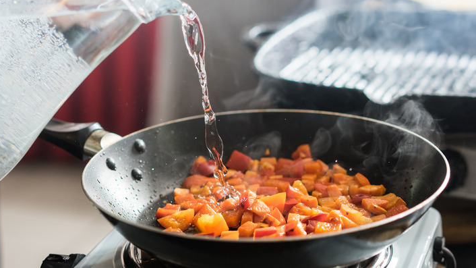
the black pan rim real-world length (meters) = 0.233
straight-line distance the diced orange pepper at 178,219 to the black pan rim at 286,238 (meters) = 0.138
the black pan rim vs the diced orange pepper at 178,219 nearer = black pan rim
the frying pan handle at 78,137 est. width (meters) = 0.027
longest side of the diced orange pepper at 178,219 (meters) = 0.027
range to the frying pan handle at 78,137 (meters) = 0.566
